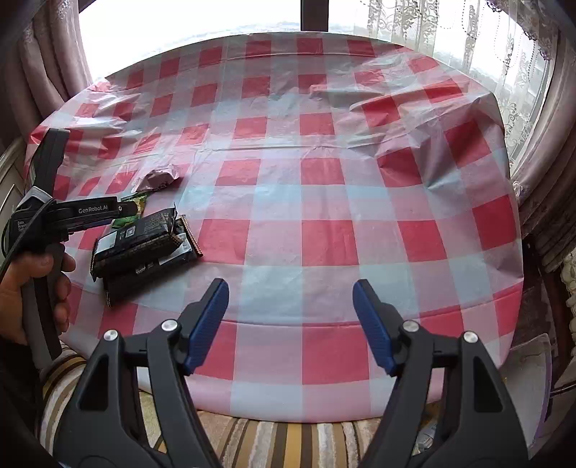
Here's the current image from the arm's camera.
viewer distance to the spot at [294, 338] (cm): 17
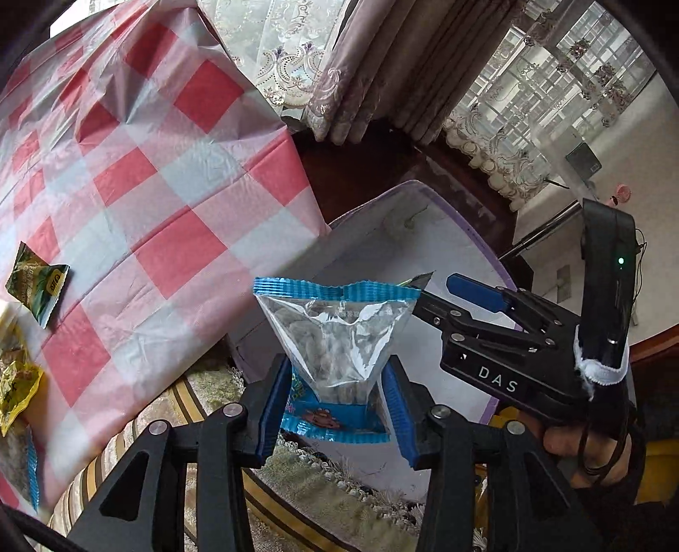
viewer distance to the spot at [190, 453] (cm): 6
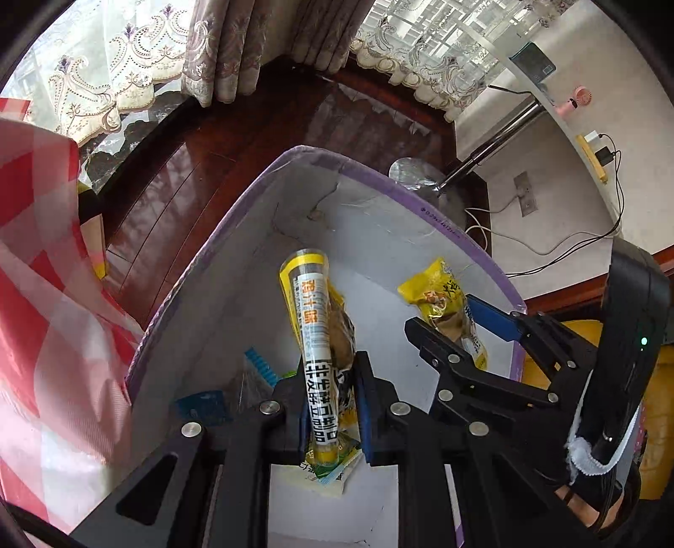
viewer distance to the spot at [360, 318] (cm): 26
